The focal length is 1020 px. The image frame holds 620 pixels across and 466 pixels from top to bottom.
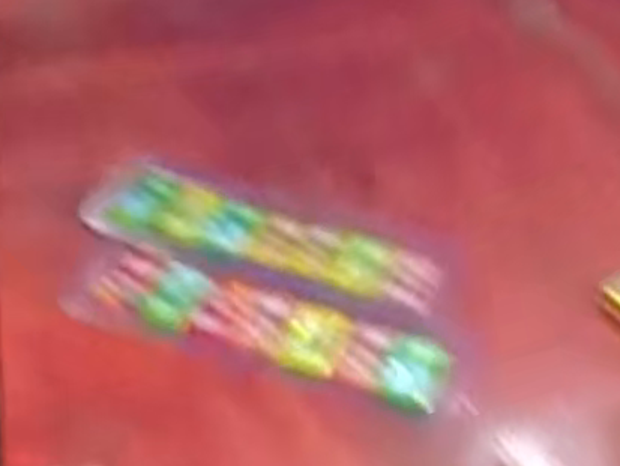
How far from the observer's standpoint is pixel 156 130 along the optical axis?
0.450 metres

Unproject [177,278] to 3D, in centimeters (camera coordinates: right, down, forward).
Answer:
(-4.6, 1.6, 35.6)

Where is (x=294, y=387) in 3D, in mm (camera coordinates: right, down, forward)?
(-5, 49, 325)

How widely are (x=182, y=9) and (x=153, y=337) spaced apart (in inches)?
9.53

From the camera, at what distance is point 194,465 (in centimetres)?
30.6

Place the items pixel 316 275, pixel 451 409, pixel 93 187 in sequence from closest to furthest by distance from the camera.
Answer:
pixel 451 409 < pixel 316 275 < pixel 93 187

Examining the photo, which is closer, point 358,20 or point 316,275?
point 316,275

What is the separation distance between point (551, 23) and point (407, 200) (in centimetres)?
15.3

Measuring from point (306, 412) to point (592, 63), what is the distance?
9.33 inches

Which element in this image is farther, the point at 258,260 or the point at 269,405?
the point at 258,260

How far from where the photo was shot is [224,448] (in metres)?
0.310

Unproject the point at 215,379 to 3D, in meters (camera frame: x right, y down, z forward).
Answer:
(-0.030, 0.047, 0.327)

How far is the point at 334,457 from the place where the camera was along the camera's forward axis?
0.307 meters

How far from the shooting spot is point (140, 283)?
35.4 cm

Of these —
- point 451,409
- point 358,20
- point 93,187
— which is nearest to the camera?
point 451,409

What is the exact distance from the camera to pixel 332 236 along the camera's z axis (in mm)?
373

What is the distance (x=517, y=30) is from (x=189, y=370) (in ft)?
0.832

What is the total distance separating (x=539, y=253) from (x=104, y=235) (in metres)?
0.159

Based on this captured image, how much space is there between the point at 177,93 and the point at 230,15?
0.066 m

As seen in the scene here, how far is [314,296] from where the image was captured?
1.146 feet

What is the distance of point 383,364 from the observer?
330mm

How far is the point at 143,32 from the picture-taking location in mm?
505

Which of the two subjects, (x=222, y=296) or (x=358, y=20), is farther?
(x=358, y=20)
